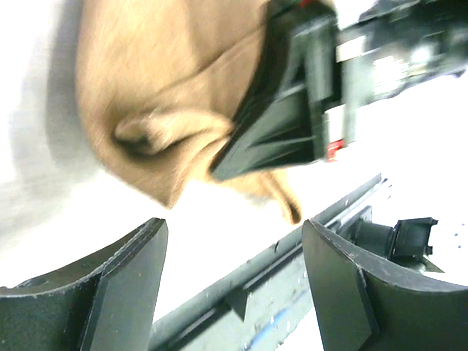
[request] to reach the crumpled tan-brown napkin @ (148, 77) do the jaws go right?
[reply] No
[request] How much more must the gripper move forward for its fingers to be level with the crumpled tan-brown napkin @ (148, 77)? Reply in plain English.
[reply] Approximately 7.9 cm.
